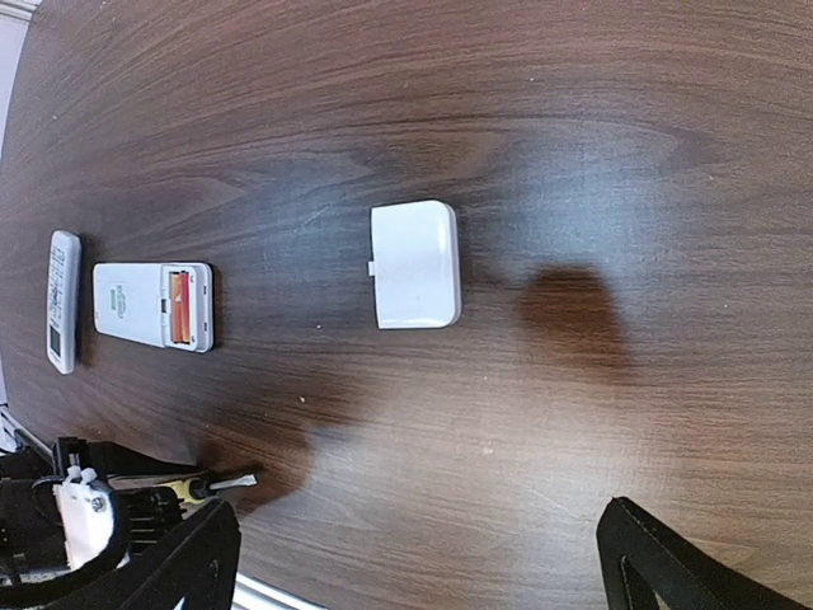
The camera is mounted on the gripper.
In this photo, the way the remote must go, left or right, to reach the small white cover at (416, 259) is right.
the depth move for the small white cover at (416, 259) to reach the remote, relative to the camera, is farther
